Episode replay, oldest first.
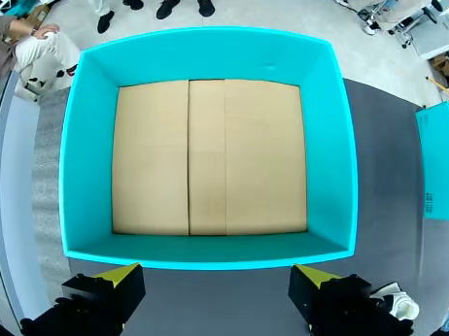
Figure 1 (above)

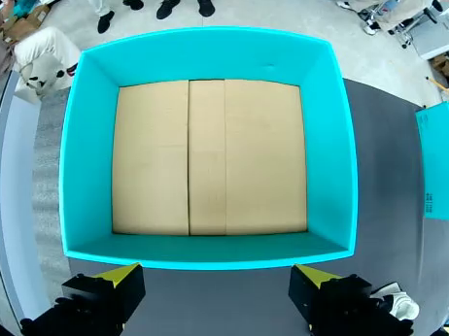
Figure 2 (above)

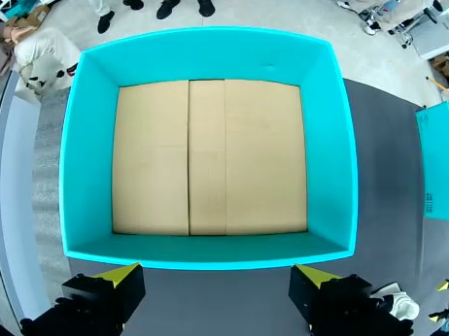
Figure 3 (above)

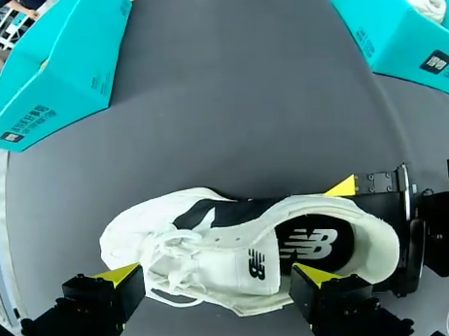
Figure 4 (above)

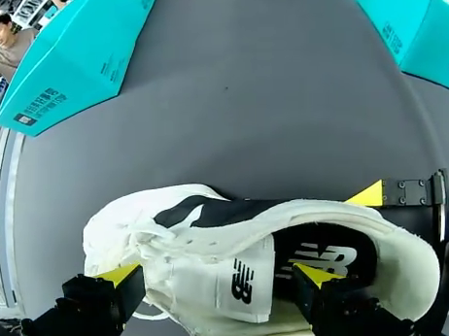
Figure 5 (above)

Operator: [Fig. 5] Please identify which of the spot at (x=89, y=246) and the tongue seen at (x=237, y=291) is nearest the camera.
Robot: The tongue seen at (x=237, y=291)
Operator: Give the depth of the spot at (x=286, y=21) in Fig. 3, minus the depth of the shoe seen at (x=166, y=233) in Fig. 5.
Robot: 29.4 centimeters
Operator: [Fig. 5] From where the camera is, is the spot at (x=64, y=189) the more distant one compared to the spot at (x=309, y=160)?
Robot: Yes
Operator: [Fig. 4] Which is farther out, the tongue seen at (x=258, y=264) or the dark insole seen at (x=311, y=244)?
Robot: The dark insole
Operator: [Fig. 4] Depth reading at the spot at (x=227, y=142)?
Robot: 24.0 centimeters
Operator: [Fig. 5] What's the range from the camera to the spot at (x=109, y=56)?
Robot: 24.4 centimeters
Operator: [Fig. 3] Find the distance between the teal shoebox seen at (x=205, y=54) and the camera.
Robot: 28.1 centimeters
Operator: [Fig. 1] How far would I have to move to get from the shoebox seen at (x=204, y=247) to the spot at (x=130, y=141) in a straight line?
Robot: 22.6 centimeters
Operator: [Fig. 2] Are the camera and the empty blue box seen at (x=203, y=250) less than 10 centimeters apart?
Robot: No
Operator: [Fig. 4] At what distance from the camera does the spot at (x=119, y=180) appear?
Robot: 25.8 centimeters
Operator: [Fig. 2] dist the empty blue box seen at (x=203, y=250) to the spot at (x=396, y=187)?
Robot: 45.3 centimeters
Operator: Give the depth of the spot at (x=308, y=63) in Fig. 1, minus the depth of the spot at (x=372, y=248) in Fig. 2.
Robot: -5.2 centimeters
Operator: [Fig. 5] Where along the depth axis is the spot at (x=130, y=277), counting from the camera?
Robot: 8.1 centimeters
